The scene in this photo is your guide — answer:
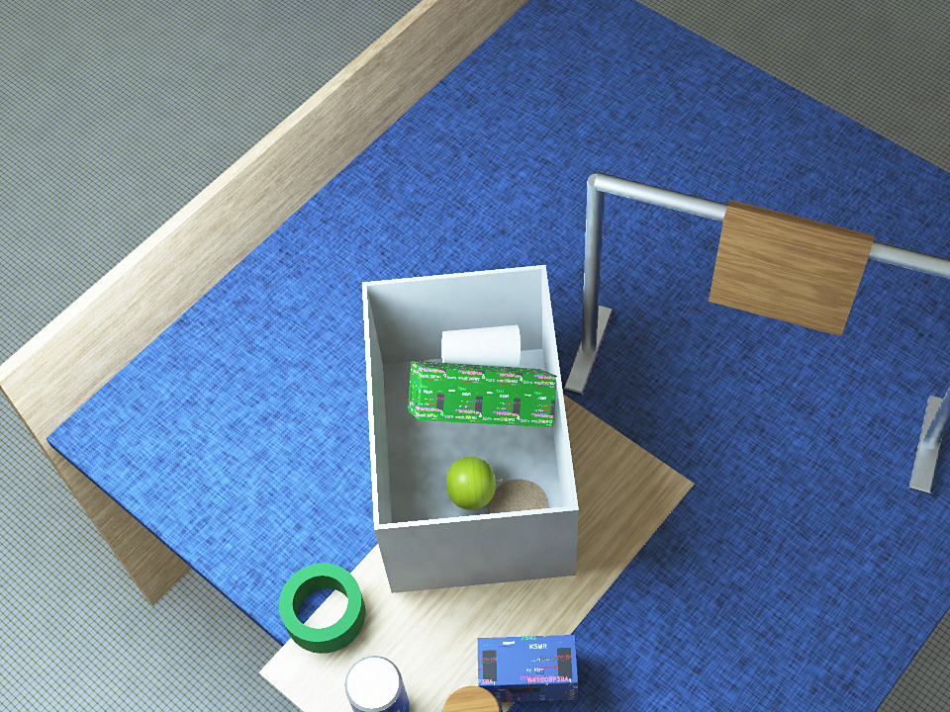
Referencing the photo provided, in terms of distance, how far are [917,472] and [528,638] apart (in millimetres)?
624

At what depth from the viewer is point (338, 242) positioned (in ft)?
7.352

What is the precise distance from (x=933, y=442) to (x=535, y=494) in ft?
1.891

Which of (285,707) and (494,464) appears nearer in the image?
(494,464)

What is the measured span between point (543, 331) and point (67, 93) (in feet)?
6.032

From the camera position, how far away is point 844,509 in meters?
1.956

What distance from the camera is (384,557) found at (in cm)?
181.1

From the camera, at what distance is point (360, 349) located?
213.3 cm

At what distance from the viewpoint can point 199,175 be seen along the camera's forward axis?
10.543 feet

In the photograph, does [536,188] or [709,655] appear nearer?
[709,655]

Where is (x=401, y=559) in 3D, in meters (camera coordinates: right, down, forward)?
(-0.098, 0.271, 1.821)

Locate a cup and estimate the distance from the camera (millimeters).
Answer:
(483,346), 1907 millimeters

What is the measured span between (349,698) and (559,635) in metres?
0.286

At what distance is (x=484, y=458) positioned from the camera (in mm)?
2020

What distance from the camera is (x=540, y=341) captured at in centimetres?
209.4

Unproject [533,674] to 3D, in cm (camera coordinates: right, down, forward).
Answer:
(7.6, 41.4, 177.5)

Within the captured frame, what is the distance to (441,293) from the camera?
195.8 cm

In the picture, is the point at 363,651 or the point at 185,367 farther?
the point at 185,367
